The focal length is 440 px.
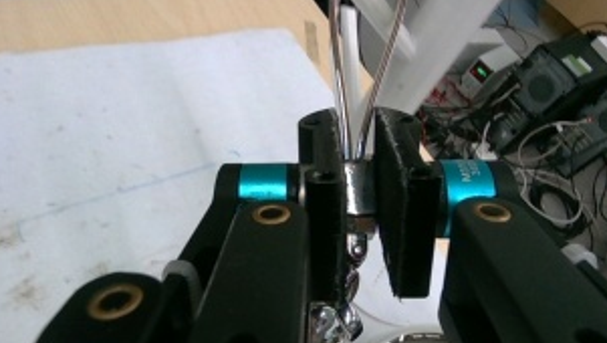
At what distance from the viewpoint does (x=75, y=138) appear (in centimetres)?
30.2

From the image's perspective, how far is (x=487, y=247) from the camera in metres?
0.066

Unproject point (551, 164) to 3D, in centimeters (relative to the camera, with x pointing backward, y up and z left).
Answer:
(-146.8, 2.5, -85.2)

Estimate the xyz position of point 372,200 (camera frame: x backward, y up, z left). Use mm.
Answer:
(-111, -7, -17)

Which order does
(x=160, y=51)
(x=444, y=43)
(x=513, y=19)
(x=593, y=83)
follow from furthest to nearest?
(x=513, y=19) → (x=593, y=83) → (x=160, y=51) → (x=444, y=43)

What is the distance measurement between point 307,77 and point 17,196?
0.248m

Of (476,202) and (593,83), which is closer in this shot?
(476,202)

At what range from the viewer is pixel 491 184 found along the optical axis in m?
0.087

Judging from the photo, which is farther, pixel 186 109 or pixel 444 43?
pixel 186 109

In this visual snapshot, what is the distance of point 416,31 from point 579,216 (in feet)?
5.073

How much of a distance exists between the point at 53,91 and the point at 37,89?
0.033 feet

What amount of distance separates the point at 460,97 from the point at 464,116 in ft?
0.383

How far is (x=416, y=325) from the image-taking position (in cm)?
28.4

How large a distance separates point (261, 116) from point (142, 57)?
0.108m

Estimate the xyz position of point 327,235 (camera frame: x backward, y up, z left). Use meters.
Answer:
(-0.091, -0.013, -0.005)

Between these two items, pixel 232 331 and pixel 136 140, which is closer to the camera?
pixel 232 331

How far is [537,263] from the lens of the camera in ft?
0.203

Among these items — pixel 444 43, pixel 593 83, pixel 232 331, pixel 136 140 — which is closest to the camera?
pixel 232 331

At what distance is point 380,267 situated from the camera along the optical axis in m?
0.302

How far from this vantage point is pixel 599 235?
54.90 inches

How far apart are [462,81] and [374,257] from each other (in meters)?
1.417

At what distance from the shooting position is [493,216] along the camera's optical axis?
2.90 inches

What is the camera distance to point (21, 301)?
23.8 centimetres
